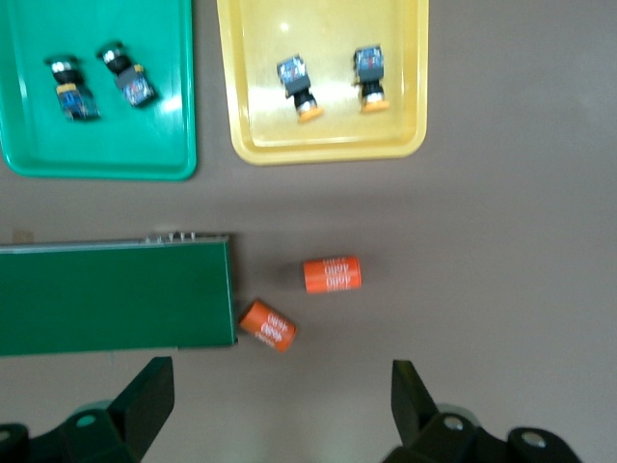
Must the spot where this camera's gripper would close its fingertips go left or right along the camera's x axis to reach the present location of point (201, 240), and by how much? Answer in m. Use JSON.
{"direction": "left", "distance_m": 0.132}

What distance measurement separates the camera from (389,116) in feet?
1.73

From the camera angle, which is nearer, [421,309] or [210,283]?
[210,283]

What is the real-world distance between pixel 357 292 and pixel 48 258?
43.2cm

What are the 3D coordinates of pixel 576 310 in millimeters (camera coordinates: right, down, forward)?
(442, 129, 616)

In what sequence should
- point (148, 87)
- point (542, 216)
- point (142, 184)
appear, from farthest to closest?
point (542, 216) > point (142, 184) > point (148, 87)

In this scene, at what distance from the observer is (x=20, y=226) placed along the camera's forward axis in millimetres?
538

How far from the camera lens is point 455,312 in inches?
23.84

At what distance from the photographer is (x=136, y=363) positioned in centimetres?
60.1

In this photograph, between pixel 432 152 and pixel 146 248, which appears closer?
pixel 146 248

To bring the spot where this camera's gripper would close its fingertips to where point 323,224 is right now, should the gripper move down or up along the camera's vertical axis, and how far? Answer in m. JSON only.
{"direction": "up", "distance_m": 0.073}

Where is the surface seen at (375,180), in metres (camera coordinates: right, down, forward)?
(0.095, -0.077, 0.548)

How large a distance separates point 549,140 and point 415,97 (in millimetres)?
220

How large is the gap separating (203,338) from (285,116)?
331 mm

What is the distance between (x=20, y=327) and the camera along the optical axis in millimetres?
499

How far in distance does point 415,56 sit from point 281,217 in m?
0.28

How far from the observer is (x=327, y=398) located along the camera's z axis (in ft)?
2.08

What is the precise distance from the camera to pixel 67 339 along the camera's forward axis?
1.662ft

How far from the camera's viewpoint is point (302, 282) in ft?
1.91

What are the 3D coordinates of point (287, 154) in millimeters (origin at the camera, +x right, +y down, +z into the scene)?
(-32, -107, 512)

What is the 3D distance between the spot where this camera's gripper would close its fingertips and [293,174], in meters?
0.40

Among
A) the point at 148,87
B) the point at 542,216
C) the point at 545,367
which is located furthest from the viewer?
the point at 545,367

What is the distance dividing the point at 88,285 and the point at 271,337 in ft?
0.85

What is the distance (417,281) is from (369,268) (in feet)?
0.27

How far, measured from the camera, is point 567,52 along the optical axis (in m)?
0.52

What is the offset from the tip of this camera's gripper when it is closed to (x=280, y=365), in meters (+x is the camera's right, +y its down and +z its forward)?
(-0.040, 0.158, 0.451)
